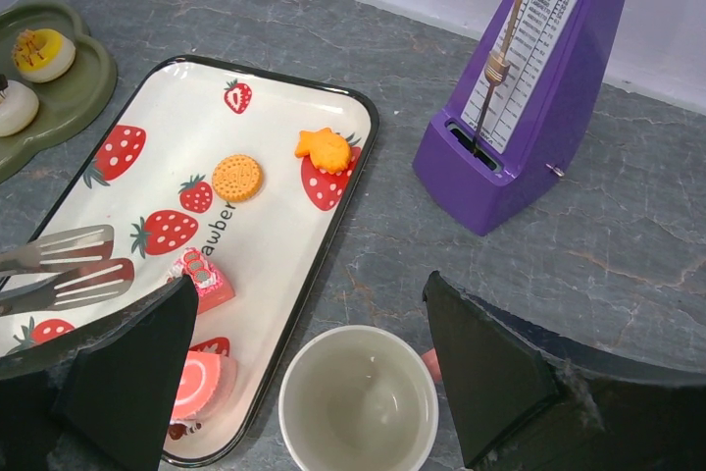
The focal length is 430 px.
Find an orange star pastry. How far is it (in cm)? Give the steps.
Pixel: (325, 149)
Edge pixels: (317, 167), (332, 130)
Size in pixels = sqrt((332 - 317)**2 + (167 - 130)**2) = 40 px
Actual size ~ 3.8 cm
Depth = focal length * actual size / size in pixels = 430 * 3.8 / 40 = 40.9 cm
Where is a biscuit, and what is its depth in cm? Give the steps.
Pixel: (237, 178)
Edge pixels: (219, 196), (256, 160)
Size in pixels = sqrt((256 - 219)**2 + (196 - 160)**2) = 52 px
Actual size ~ 4.9 cm
Depth = focal length * actual size / size in pixels = 430 * 4.9 / 52 = 40.5 cm
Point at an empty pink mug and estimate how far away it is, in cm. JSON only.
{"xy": [359, 402], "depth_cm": 27.7}
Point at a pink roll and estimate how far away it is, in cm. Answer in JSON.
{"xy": [195, 385], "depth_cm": 29.4}
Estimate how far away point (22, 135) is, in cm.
46.0
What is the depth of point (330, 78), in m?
0.45
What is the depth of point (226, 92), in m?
0.45
